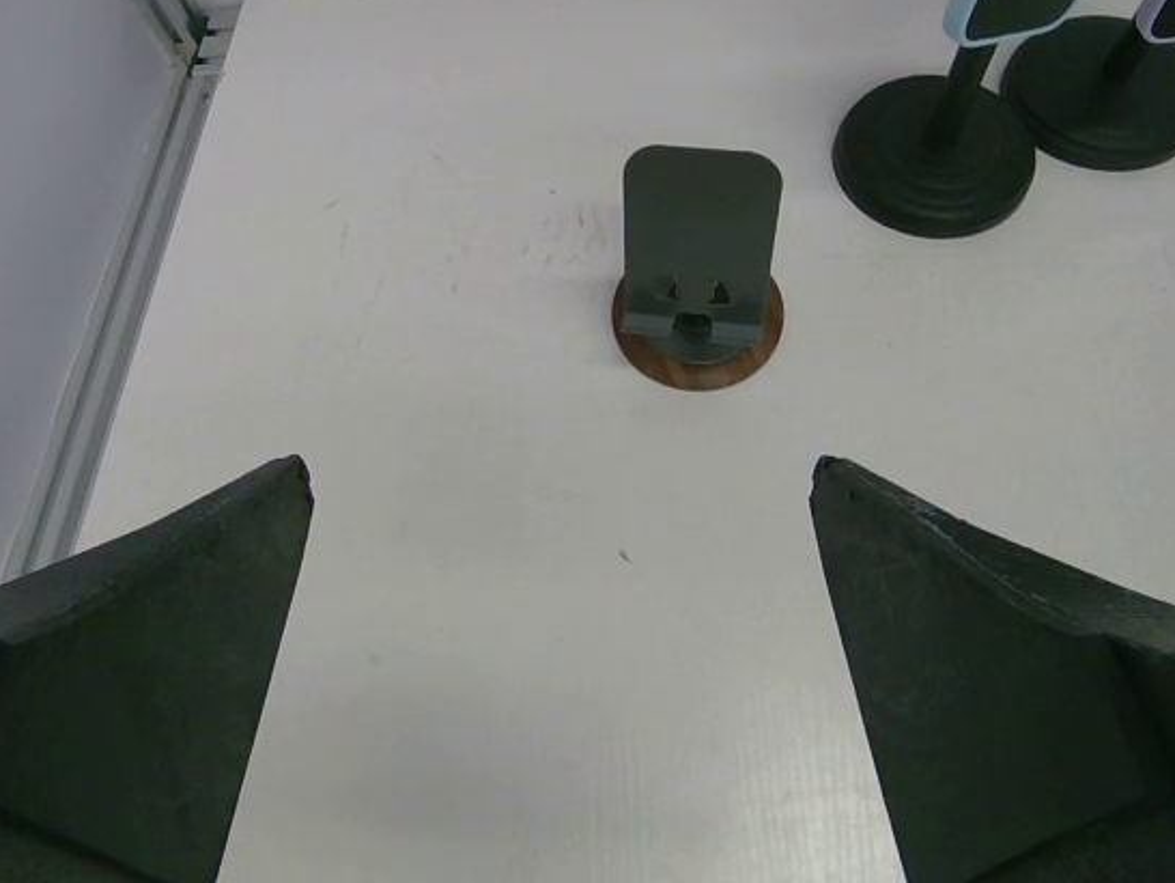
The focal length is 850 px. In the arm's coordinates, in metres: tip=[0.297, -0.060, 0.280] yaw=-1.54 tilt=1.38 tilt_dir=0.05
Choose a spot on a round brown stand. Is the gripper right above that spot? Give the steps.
Round brown stand: at (666, 371)
Going straight down, the gripper lands at: (636, 692)
Error right in the picture ≈ 0.022 m
Error up in the picture ≈ 0.161 m
Picture right, in the arm's axes = (cos(yaw), sin(yaw)) = (cos(-1.54), sin(-1.54)) = (0.031, -1.000)
Picture up, in the arm's axes = (-sin(yaw), cos(yaw)) = (1.000, 0.031)
Move = error right × picture right + error up × picture up = 0.022 × (0.031, -1.000) + 0.161 × (1.000, 0.031) = (0.162, -0.017) m
Target = tip + move = (0.297, -0.060) + (0.162, -0.017) = (0.459, -0.077) m
Length of the move = √(0.162² + (-0.017)²) = 0.163 m
Lined up (within 0.02 m)? 0.163 ≥ 0.02, so no
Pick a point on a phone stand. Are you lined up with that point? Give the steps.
Phone stand: at (935, 156)
Going straight down, the gripper lands at: (636, 692)
Error right in the picture ≈ 0.183 m
Error up in the picture ≈ 0.285 m
Picture right, in the arm's axes = (cos(yaw), sin(yaw)) = (cos(-1.54), sin(-1.54)) = (0.031, -1.000)
Picture up, in the arm's axes = (-sin(yaw), cos(yaw)) = (1.000, 0.031)
Move = error right × picture right + error up × picture up = 0.183 × (0.031, -1.000) + 0.285 × (1.000, 0.031) = (0.291, -0.174) m
Target = tip + move = (0.297, -0.060) + (0.291, -0.174) = (0.588, -0.234) m
Length of the move = √(0.291² + (-0.174)²) = 0.339 m
Lined up (within 0.02 m)? 0.339 ≥ 0.02, so no
